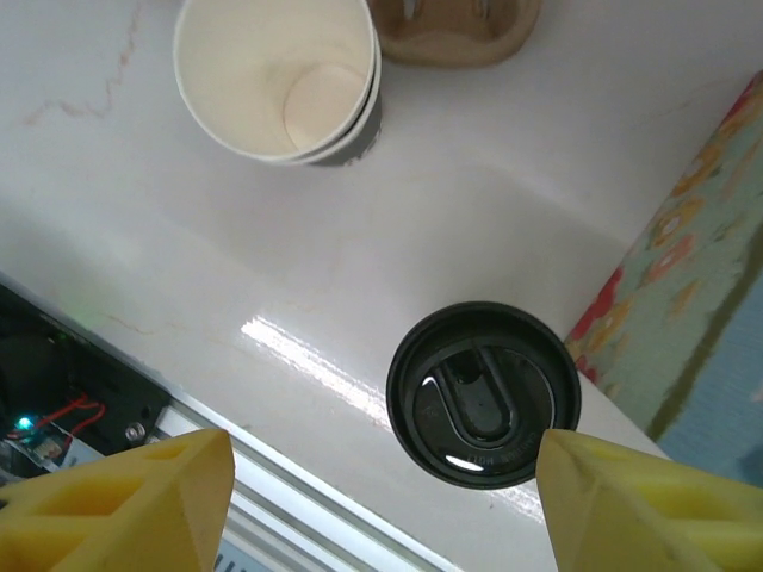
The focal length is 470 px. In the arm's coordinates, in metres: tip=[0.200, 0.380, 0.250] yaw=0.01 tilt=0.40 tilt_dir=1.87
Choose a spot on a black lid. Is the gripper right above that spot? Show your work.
Black lid: at (483, 378)
Going straight down, the gripper lands at: (417, 336)
Gap right in the image ≈ 0.030 m
Gap up in the image ≈ -0.014 m
Image right, in the arm's axes = (cos(yaw), sin(yaw)) = (cos(0.01), sin(0.01)) = (1.000, 0.010)
Image up, in the arm's axes = (-sin(yaw), cos(yaw)) = (-0.010, 1.000)
Move = gap right * image right + gap up * image up = 0.030 * (1.000, 0.010) + (-0.014) * (-0.010, 1.000) = (0.030, -0.014) m
New position = tip + move = (0.200, 0.380) + (0.030, -0.014) = (0.230, 0.366) m
Length of the move = sqrt(0.030^2 + (-0.014)^2) = 0.033 m
Lined up (within 0.02 m)? 0.033 >= 0.02, so no
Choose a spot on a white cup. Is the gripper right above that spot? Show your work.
White cup: at (277, 74)
Going straight down, the gripper lands at: (417, 336)
Gap right in the image ≈ -0.087 m
Gap up in the image ≈ 0.144 m
Image right, in the arm's axes = (cos(yaw), sin(yaw)) = (cos(0.01), sin(0.01)) = (1.000, 0.010)
Image up, in the arm's axes = (-sin(yaw), cos(yaw)) = (-0.010, 1.000)
Move = gap right * image right + gap up * image up = -0.087 * (1.000, 0.010) + 0.144 * (-0.010, 1.000) = (-0.088, 0.143) m
New position = tip + move = (0.200, 0.380) + (-0.088, 0.143) = (0.112, 0.523) m
Length of the move = sqrt((-0.088)^2 + 0.143^2) = 0.168 m
Lined up (within 0.02 m)? 0.168 >= 0.02, so no
